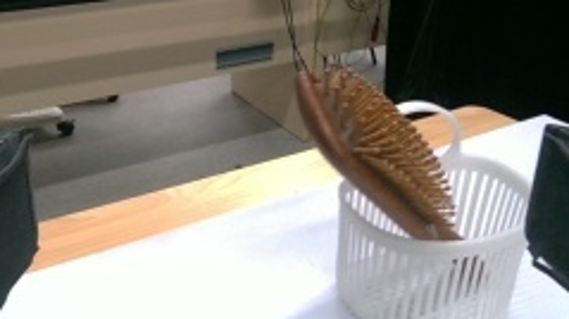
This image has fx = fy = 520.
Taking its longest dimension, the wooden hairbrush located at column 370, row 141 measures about 12.9 centimetres.
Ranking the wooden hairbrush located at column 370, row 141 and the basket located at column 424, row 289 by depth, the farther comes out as the basket.
